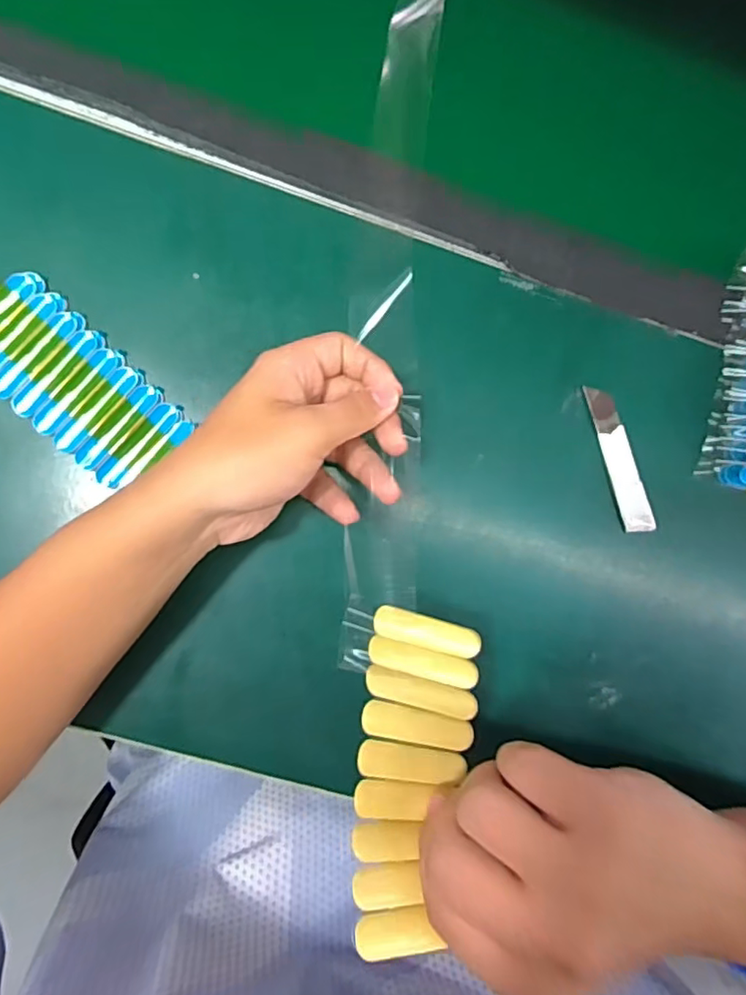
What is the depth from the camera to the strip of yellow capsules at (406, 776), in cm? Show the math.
Edge pixels: (428, 616), (397, 959)
Real size parallel to the image plane ≈ 15.9 cm
Size in pixels = sqrt((428 - 397)^2 + (959 - 616)^2) = 344 px
Focal length ≈ 580 px
Distance from the camera = focal length * real size / size in pixels = 580 * 15.9 / 344 = 26.8 cm
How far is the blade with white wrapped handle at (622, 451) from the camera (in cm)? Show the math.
Edge pixels: (597, 389), (642, 533)
Real size parallel to the image plane ≈ 9.8 cm
Size in pixels = sqrt((642 - 597)^2 + (533 - 389)^2) = 151 px
Distance from the camera = focal length * real size / size in pixels = 580 * 9.8 / 151 = 37.6 cm
